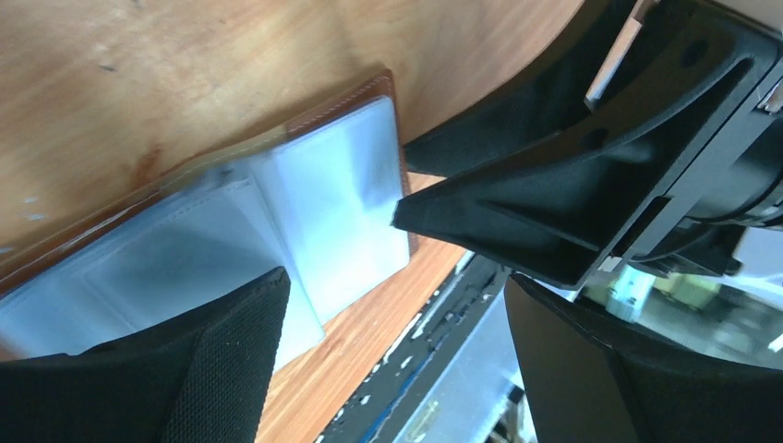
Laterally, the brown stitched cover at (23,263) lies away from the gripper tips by 10 cm to the left.
